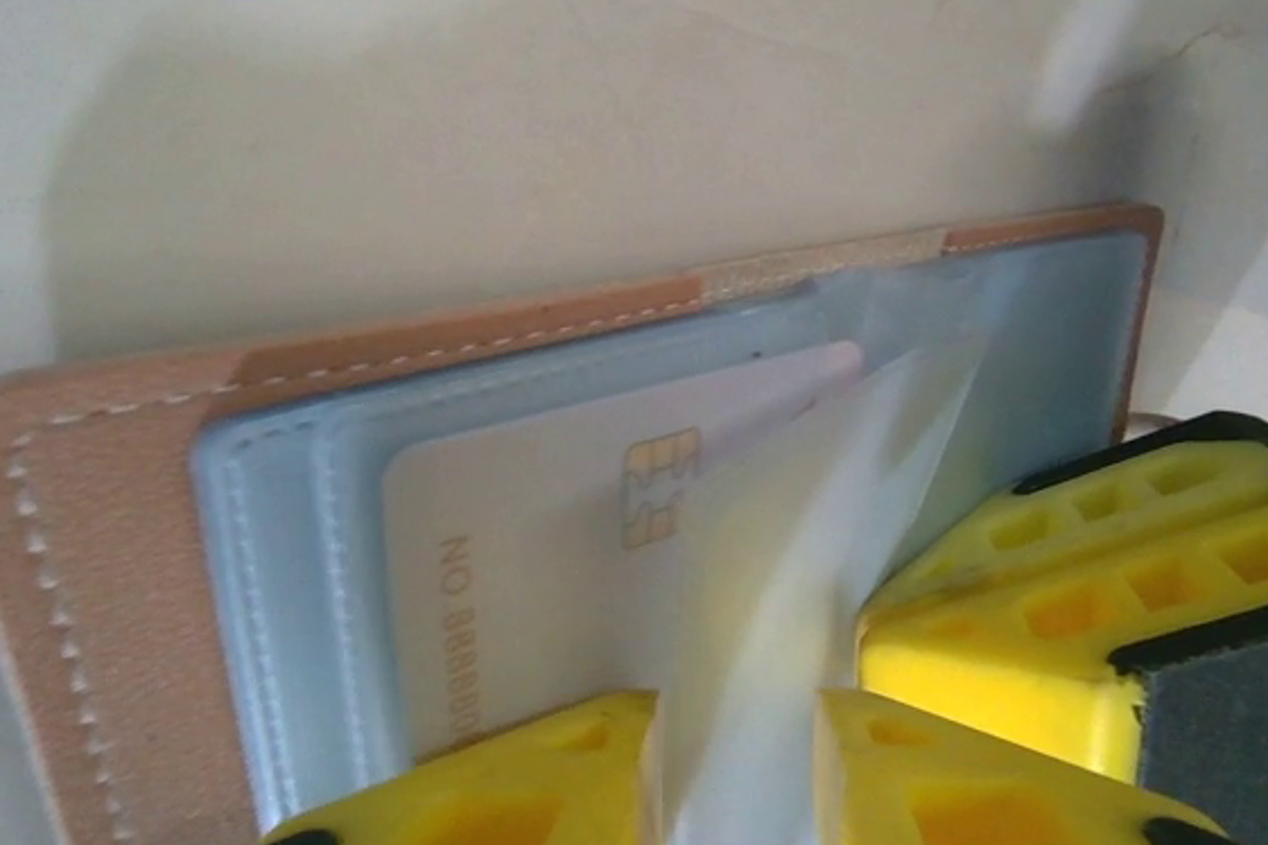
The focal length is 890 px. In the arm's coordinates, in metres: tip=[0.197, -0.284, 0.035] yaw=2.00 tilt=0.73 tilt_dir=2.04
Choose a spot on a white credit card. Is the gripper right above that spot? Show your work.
White credit card: at (534, 552)
Where the gripper would land: (679, 684)
Offset right in the image ≈ -0.015 m
Offset up in the image ≈ 0.025 m
Image right, in the arm's axes = (cos(yaw), sin(yaw)) = (cos(2.00), sin(2.00)) = (-0.416, 0.909)
Image up, in the arm's axes = (-sin(yaw), cos(yaw)) = (-0.909, -0.416)
Move = offset right × image right + offset up × image up = -0.015 × (-0.416, 0.909) + 0.025 × (-0.909, -0.416) = (-0.016, -0.024) m
Goal = tip + move = (0.197, -0.284) + (-0.016, -0.024) = (0.181, -0.308) m
Length of the move = √((-0.016)² + (-0.024)²) = 0.029 m
Lined up (within 0.02 m)? 0.029 ≥ 0.02, so no
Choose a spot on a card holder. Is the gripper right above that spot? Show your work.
Card holder: at (107, 608)
Where the gripper would land: (679, 684)
Offset right in the image ≈ -0.047 m
Offset up in the image ≈ 0.031 m
Image right, in the arm's axes = (cos(yaw), sin(yaw)) = (cos(2.00), sin(2.00)) = (-0.416, 0.909)
Image up, in the arm's axes = (-sin(yaw), cos(yaw)) = (-0.909, -0.416)
Move = offset right × image right + offset up × image up = -0.047 × (-0.416, 0.909) + 0.031 × (-0.909, -0.416) = (-0.009, -0.056) m
Goal = tip + move = (0.197, -0.284) + (-0.009, -0.056) = (0.188, -0.340) m
Length of the move = √((-0.009)² + (-0.056)²) = 0.057 m
Lined up (within 0.02 m)? 0.057 ≥ 0.02, so no
